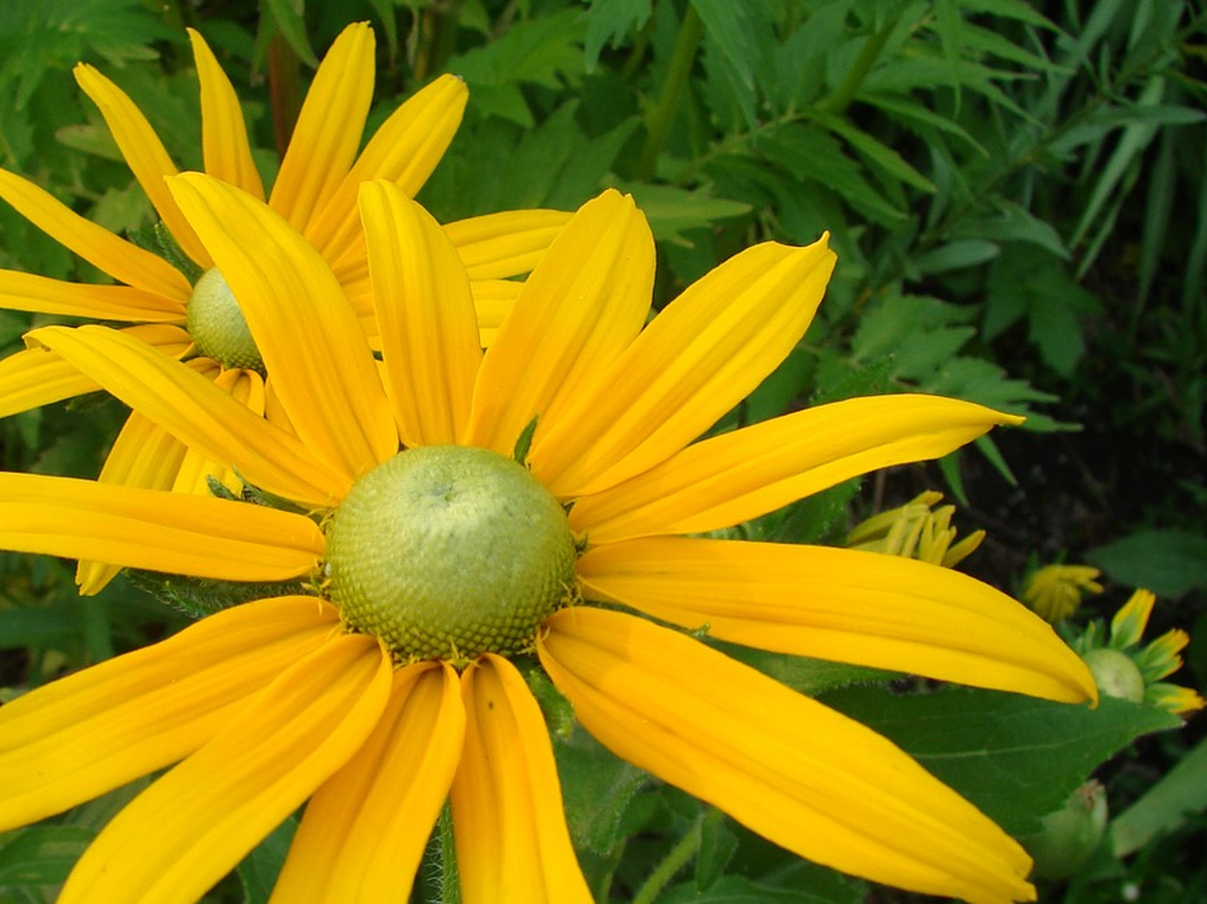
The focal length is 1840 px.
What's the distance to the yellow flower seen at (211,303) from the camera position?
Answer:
about 234 millimetres
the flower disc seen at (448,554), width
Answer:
about 24 millimetres
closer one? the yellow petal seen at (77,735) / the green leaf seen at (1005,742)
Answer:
the yellow petal
